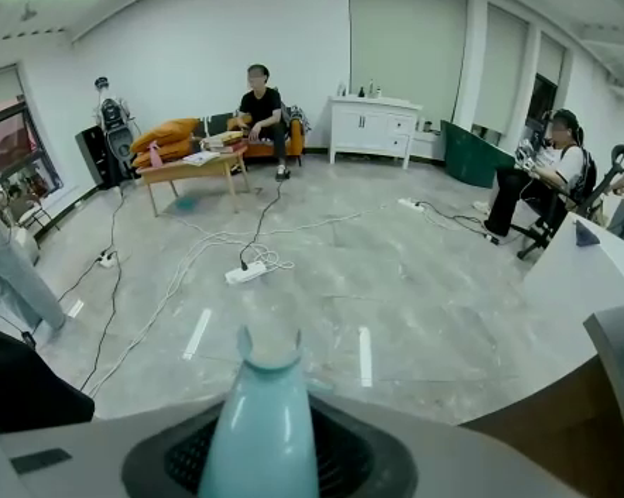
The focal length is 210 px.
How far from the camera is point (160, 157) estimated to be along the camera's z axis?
1381 mm

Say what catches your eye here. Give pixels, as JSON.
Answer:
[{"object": "handle", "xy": [252, 467]}]

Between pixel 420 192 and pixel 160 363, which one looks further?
pixel 420 192

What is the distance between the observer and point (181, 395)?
0.585 m

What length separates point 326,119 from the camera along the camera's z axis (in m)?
2.592

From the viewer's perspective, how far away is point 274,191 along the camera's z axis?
6.408 feet

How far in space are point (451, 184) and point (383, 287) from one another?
6.618ft

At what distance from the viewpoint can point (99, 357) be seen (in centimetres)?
63.5

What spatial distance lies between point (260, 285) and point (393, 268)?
2.386ft

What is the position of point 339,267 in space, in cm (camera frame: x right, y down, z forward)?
(15.1, 9.8, 117.2)

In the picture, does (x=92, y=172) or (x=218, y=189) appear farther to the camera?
(x=92, y=172)

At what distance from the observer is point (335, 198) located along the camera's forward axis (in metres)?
1.844

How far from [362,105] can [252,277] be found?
87.16 inches

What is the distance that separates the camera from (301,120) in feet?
7.373

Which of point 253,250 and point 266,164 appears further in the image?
point 266,164

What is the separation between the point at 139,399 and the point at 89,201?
11.665 ft

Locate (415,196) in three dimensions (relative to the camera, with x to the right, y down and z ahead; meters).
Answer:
(0.962, -0.499, 1.961)

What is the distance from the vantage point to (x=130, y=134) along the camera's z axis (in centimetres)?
198.6
